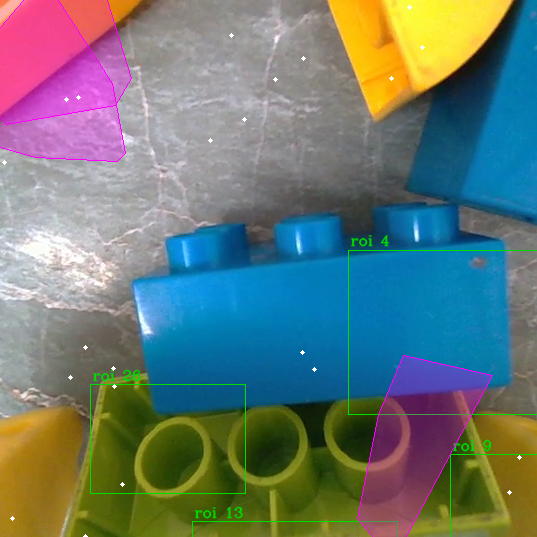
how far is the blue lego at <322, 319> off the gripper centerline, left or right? Right: 5 millimeters.
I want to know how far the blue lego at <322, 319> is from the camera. 55 millimeters.
